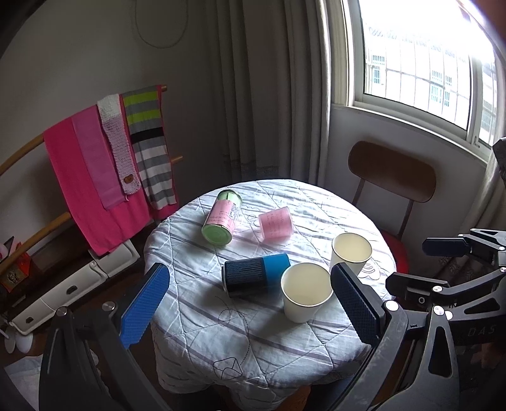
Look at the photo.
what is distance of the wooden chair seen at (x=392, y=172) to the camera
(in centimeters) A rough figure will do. 67 centimetres
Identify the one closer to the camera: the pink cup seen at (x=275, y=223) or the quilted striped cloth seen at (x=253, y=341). the quilted striped cloth
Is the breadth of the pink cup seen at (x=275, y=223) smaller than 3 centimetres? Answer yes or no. no
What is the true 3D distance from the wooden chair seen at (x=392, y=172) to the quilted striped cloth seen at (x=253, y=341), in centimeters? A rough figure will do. 83 centimetres
